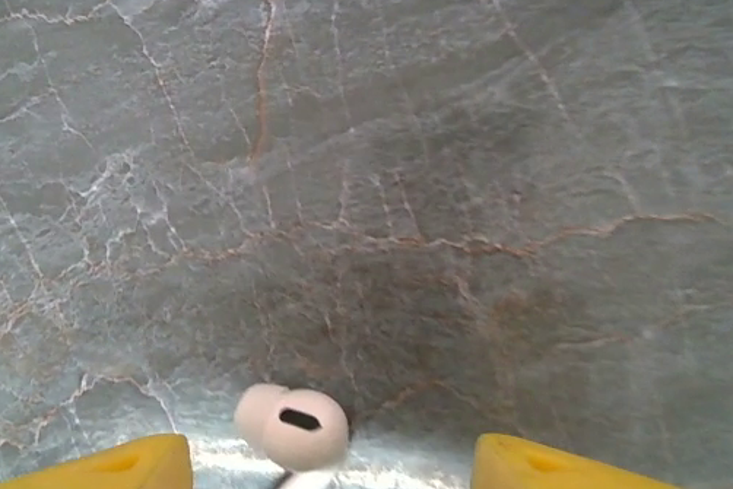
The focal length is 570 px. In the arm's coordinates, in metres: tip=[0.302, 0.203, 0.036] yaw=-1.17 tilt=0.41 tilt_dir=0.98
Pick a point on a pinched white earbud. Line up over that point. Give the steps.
Pinched white earbud: at (300, 428)
Spot straight below the gripper: (354, 414)
Gap right in the picture ≈ -0.009 m
Gap up in the picture ≈ -0.001 m
Picture right, in the arm's axes = (cos(yaw), sin(yaw)) = (cos(-1.17), sin(-1.17)) = (0.390, -0.921)
Picture up, in the arm's axes = (-sin(yaw), cos(yaw)) = (0.921, 0.390)
Move = gap right · picture right + gap up · picture up = -0.009 · (0.390, -0.921) + (-0.001) · (0.921, 0.390) = (-0.004, 0.008) m
Target = tip + move = (0.302, 0.203) + (-0.004, 0.008) = (0.298, 0.211) m
Distance to move = √((-0.004)² + 0.008²) = 0.009 m
Lined up already (within 0.02 m)? 0.009 < 0.02, so yes
